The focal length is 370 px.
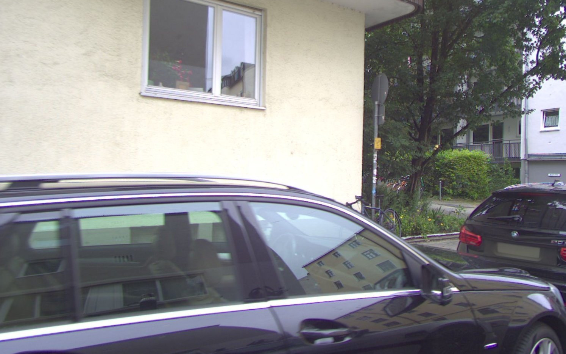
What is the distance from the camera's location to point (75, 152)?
4634 mm

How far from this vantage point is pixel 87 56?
15.4 ft

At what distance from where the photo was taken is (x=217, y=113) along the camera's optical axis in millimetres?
5554

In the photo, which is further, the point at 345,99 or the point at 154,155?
the point at 345,99

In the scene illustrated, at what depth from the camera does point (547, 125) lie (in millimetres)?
18462

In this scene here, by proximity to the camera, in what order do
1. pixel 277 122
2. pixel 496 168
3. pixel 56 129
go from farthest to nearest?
1. pixel 496 168
2. pixel 277 122
3. pixel 56 129

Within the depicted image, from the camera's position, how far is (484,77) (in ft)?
28.7

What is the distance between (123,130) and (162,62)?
1.17m

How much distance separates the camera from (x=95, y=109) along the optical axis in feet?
15.6

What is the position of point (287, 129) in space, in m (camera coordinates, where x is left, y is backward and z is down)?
(-0.07, -6.14, -0.75)

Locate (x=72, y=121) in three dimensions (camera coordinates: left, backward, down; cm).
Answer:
(260, -463, -66)

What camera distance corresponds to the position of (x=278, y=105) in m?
6.05

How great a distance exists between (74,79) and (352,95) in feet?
14.5

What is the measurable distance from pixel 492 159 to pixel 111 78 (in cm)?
2354

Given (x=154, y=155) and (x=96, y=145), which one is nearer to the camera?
(x=96, y=145)

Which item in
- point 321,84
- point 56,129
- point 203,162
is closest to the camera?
point 56,129

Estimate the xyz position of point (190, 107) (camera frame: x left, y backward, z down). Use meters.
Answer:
(1.32, -5.32, -0.95)

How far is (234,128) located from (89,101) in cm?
197

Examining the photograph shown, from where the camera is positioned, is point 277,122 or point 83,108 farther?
point 277,122

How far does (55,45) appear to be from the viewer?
4.51 m

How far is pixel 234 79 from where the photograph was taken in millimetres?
10806

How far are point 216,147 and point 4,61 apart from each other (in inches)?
105

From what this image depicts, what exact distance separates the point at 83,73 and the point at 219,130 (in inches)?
73.9
